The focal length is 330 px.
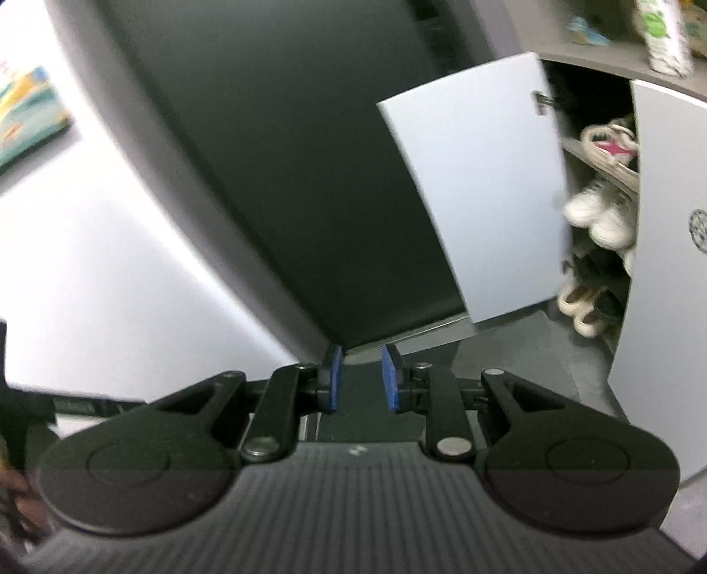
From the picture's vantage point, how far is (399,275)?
3.984 feet

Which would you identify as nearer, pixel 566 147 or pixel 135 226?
pixel 566 147

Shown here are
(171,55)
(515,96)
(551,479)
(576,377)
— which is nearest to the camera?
(551,479)

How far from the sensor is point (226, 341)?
104.8cm

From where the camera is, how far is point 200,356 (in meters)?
0.922

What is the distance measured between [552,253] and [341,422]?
97.0 centimetres

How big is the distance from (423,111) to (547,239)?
496 millimetres

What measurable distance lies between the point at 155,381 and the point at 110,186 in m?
0.560

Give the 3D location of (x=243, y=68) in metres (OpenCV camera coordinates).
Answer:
(-0.334, -0.624, 0.741)

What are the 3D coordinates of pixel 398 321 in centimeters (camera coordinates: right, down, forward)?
(15.8, 14.3, 138.4)

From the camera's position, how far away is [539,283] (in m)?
0.932

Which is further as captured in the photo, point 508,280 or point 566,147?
point 508,280

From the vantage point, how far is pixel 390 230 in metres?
1.091

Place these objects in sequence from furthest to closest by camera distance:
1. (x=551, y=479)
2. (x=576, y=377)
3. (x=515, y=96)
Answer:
(x=576, y=377)
(x=515, y=96)
(x=551, y=479)

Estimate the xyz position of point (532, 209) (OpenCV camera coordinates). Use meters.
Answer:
(0.443, -0.204, 0.755)

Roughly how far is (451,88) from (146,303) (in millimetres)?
925

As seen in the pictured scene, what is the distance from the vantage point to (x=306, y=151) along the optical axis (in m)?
0.922

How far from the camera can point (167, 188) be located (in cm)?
84.3

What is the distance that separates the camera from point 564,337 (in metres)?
1.047

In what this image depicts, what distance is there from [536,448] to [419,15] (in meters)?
0.939

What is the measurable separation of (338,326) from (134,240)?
904mm

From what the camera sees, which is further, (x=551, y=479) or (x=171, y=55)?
(x=171, y=55)

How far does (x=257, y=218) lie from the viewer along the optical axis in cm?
109.3
